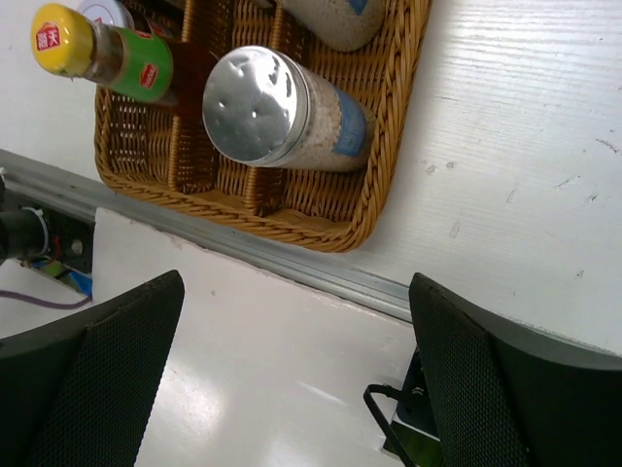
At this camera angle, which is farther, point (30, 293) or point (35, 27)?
point (30, 293)

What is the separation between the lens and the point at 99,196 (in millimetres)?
473

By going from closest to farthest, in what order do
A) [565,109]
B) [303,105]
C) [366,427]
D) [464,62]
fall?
1. [303,105]
2. [565,109]
3. [464,62]
4. [366,427]

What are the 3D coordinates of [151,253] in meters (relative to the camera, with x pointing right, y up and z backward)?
(-0.187, -0.016, -0.444)

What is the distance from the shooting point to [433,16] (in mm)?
288

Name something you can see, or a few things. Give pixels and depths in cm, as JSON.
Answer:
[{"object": "metal rail", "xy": [293, 268], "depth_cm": 37.2}, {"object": "tray", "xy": [320, 230], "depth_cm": 29.9}]

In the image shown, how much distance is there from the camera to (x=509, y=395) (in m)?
0.07

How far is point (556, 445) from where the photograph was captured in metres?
0.06

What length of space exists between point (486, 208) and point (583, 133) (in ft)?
0.26

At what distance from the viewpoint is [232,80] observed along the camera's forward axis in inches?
7.36

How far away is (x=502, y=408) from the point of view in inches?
3.02

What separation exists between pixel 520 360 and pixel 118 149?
410 mm

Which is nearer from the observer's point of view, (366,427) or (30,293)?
(366,427)

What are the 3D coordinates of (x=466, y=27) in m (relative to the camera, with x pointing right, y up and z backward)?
(0.115, 0.157, -0.280)

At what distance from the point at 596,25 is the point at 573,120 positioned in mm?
60

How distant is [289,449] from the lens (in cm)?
39.9

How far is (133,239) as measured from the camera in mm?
452

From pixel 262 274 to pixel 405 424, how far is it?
0.19 metres
